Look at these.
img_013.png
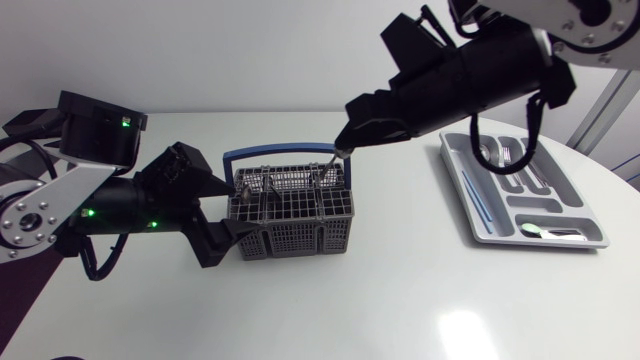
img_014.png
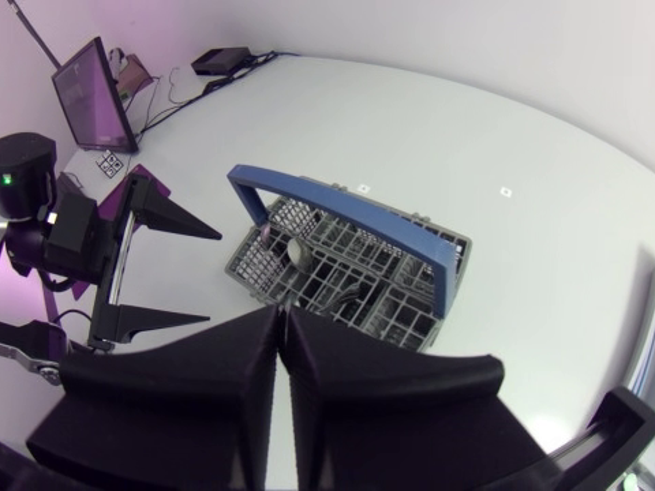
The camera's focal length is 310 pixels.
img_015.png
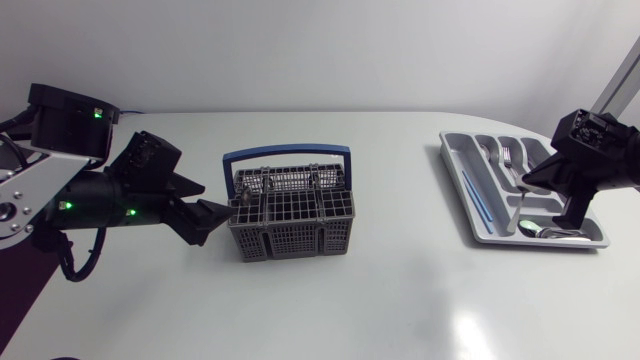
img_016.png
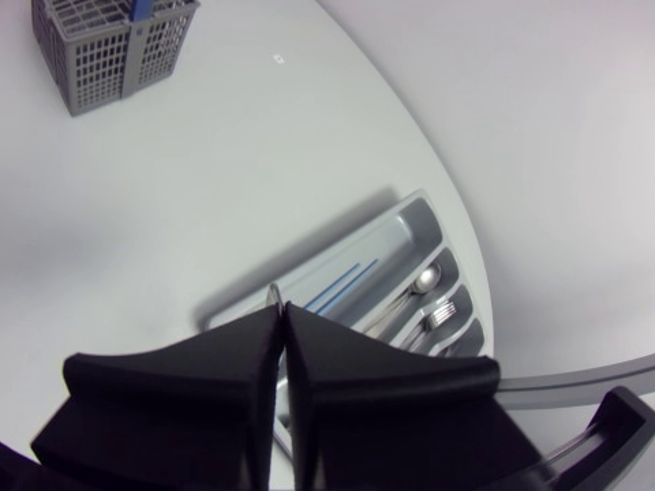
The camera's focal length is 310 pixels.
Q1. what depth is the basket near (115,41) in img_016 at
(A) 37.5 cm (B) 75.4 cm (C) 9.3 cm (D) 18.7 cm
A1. D

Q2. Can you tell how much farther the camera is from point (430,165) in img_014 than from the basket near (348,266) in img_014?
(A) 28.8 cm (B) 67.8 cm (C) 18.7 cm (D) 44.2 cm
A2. C

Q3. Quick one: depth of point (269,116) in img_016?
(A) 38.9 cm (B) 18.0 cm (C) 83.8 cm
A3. A

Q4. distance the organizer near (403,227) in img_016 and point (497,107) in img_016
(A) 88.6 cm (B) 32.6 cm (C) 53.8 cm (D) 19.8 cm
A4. B

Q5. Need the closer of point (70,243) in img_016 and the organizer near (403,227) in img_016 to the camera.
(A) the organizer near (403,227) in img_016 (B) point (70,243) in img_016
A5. B

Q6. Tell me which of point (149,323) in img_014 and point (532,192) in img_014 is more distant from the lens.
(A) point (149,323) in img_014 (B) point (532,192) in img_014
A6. B

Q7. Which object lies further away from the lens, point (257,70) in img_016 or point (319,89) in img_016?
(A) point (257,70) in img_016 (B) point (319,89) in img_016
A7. B

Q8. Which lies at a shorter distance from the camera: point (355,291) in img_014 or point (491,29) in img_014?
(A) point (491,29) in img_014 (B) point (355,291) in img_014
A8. B

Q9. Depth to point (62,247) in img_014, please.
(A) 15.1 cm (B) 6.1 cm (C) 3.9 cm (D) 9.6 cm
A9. A

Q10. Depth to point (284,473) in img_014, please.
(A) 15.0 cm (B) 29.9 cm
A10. B

